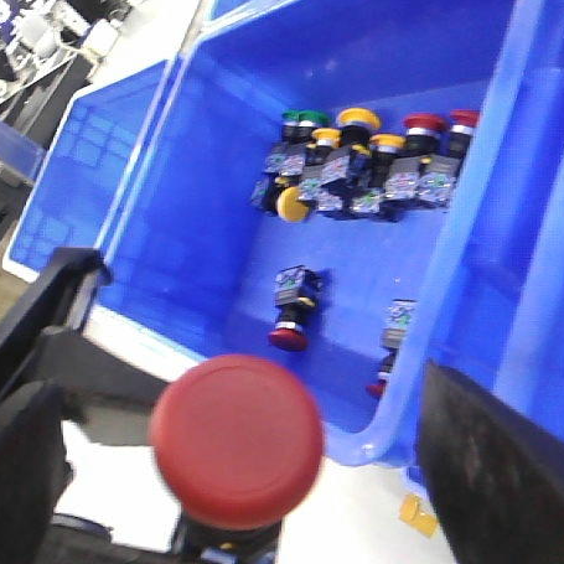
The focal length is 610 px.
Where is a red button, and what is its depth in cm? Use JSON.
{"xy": [236, 430], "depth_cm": 13.3}
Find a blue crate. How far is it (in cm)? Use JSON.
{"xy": [105, 124], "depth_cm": 109.2}
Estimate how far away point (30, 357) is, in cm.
19.3
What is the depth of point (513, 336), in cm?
24.5
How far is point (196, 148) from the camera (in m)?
0.668
